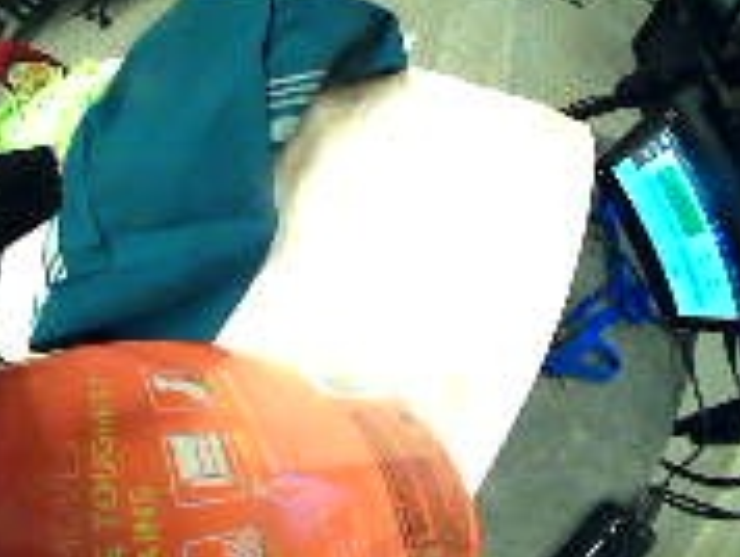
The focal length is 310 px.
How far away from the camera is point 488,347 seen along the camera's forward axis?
187 mm

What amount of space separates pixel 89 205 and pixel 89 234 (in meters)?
0.02

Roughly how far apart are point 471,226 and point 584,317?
0.311 feet

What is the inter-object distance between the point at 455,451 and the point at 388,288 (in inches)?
4.43

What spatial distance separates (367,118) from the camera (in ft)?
0.71

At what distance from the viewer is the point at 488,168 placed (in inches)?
7.88

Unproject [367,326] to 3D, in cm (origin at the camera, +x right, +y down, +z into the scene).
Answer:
(-0.1, 3.0, 19.7)

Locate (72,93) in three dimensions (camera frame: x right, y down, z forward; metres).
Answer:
(-0.293, -0.213, 0.209)

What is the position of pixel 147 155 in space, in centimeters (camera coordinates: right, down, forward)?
(-14.7, -9.1, 17.6)

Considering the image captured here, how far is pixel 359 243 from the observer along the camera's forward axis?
0.21 metres

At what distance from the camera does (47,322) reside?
16.8 centimetres

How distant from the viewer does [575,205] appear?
0.18 m

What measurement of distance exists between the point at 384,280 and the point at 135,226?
0.18 m

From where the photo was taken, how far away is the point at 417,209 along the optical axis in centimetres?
20.4

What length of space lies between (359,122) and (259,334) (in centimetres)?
16.7

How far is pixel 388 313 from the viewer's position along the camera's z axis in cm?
19.7

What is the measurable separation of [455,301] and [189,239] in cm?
17.5

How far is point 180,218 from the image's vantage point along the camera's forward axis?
18.6 centimetres
